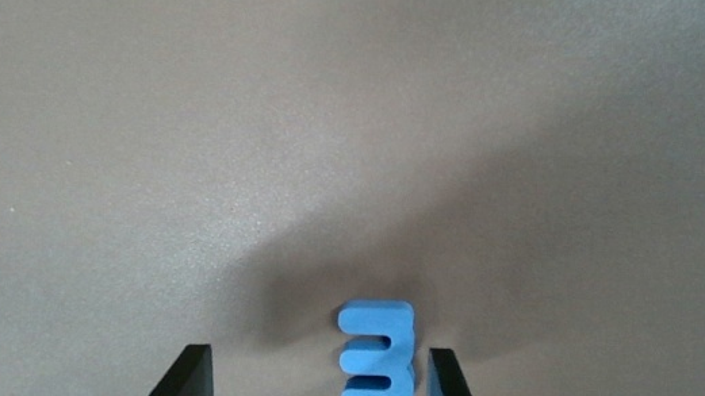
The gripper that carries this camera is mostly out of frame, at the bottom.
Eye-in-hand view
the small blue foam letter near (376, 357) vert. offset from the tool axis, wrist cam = Up 0.6 cm.
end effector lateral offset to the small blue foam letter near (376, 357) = Right 1.8 cm.
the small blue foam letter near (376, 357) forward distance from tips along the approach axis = 0.7 cm.
